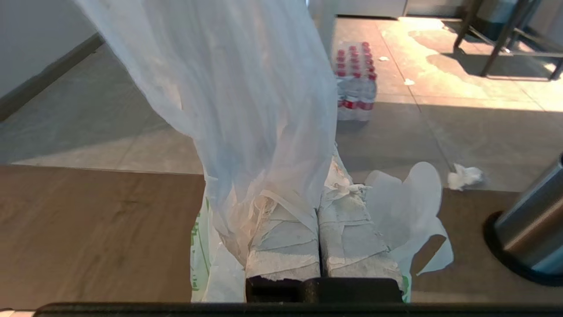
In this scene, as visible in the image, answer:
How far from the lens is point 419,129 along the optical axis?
1.221 meters

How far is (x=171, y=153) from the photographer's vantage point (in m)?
1.071

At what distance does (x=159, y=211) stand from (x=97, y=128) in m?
0.557

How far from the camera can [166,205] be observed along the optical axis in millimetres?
901

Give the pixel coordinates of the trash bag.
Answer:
(246, 97)

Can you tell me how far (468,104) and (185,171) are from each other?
134.1 cm

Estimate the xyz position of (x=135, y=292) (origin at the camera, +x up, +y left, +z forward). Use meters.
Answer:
(-0.331, 0.369, 0.710)

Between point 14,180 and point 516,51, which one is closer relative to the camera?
point 14,180

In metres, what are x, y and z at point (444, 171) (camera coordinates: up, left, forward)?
(-0.042, -0.596, 1.038)

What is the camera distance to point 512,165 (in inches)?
42.17

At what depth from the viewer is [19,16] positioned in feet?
4.118

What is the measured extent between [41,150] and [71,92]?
0.432m

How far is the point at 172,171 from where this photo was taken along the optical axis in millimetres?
1003

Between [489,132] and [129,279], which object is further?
[489,132]

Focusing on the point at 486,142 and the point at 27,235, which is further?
the point at 486,142

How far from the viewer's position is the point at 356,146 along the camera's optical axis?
1.129 meters

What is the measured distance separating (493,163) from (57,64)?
2.075 metres

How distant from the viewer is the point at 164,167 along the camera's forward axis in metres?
1.016
